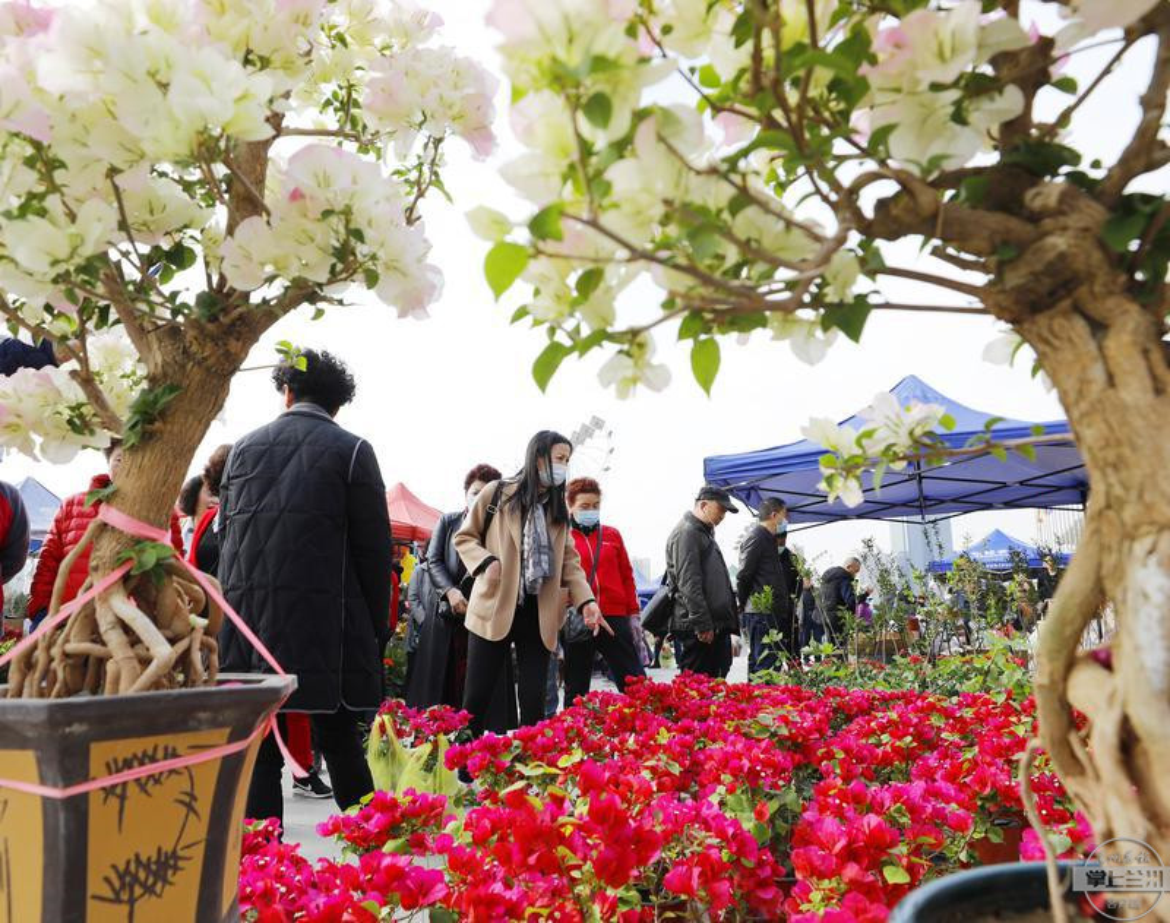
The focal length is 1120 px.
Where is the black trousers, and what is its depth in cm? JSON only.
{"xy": [497, 663], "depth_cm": 463.9}
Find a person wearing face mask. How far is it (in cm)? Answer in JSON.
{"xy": [522, 577], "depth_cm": 468.0}
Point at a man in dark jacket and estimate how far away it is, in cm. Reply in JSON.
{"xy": [307, 569], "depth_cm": 359.4}
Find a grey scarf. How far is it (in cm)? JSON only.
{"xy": [536, 552], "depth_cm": 465.4}
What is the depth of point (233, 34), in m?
2.271
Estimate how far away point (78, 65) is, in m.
2.104
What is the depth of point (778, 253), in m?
1.898
